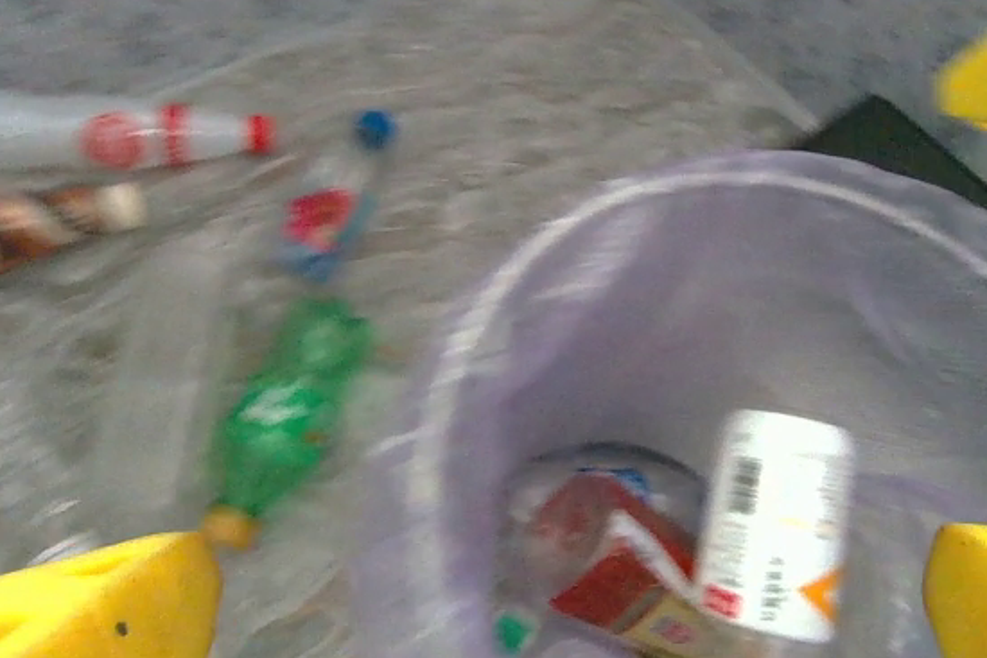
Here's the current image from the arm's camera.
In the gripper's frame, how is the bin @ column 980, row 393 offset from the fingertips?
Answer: 0.178 m to the right / 0.092 m down / 0.187 m forward
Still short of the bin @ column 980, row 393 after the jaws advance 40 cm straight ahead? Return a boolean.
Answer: False
